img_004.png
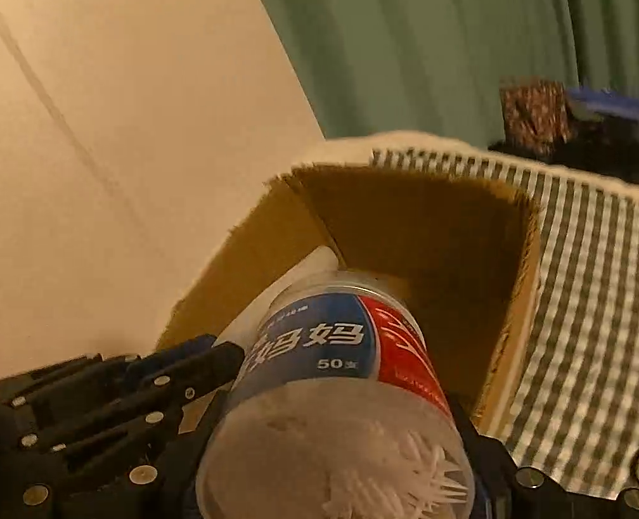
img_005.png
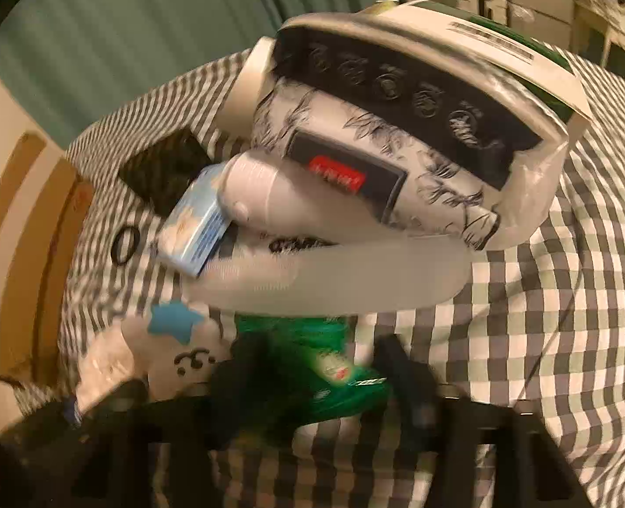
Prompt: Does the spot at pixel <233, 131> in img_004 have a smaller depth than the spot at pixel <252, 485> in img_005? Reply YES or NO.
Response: NO.

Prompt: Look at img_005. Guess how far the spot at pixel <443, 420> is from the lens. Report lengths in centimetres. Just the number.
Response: 6.0

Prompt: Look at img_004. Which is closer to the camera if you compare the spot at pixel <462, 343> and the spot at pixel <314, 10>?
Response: spot at pixel <462, 343>

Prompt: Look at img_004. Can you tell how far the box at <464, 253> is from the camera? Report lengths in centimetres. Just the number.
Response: 29.7

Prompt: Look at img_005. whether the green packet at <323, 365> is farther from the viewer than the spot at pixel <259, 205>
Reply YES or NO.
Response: NO.

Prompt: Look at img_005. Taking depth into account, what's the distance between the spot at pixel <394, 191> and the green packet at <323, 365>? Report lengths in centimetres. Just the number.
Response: 6.8

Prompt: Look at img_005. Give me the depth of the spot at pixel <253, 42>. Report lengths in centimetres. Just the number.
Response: 126.3

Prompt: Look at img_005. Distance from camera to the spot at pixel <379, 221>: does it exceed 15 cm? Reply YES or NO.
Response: NO.

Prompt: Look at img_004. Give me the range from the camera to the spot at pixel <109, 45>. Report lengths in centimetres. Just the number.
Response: 34.2

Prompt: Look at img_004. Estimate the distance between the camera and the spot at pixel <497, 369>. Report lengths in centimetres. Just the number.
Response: 16.4

